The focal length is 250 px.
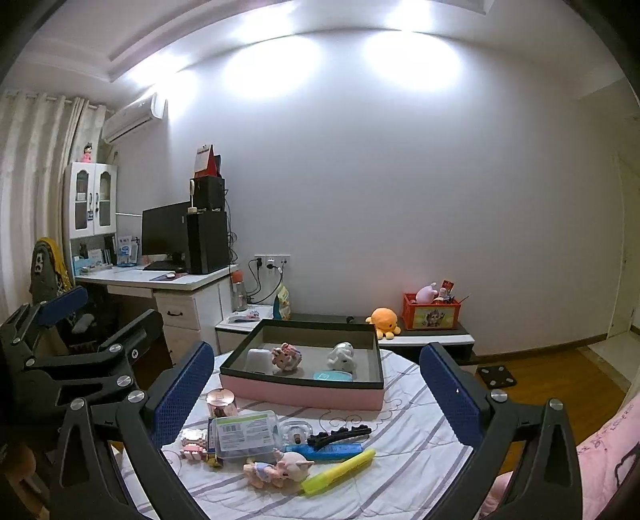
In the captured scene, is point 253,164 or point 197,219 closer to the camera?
point 197,219

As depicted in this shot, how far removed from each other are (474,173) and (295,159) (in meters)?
1.161

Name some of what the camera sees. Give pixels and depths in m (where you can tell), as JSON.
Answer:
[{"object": "red toy crate", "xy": [432, 313], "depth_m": 1.261}, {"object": "black hair clip", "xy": [339, 436], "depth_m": 0.280}, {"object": "copper jar", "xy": [221, 401], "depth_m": 0.306}, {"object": "clear plastic case", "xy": [245, 434]}, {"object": "pig doll", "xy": [280, 470], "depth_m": 0.210}, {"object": "round table", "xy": [404, 460], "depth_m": 0.236}]

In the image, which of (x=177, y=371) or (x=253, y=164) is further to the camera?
(x=253, y=164)

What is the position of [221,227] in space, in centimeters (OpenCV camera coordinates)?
(-58.2, -29.7, 144.7)

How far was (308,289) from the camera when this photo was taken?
1.574m

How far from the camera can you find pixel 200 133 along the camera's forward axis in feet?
4.864

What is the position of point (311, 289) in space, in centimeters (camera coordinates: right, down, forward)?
(-2.6, 9.6, 157.1)

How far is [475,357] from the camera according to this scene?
111.9cm

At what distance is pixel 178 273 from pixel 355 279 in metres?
1.089

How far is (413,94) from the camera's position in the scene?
119.9 cm

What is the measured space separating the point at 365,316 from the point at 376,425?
1.247 metres

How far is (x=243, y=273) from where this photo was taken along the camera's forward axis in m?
1.620

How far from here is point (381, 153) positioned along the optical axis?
1330 mm

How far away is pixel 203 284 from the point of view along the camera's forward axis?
47.56 inches

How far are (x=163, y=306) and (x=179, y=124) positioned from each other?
144.2cm

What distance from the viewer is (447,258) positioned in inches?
54.63

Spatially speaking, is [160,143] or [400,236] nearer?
[400,236]
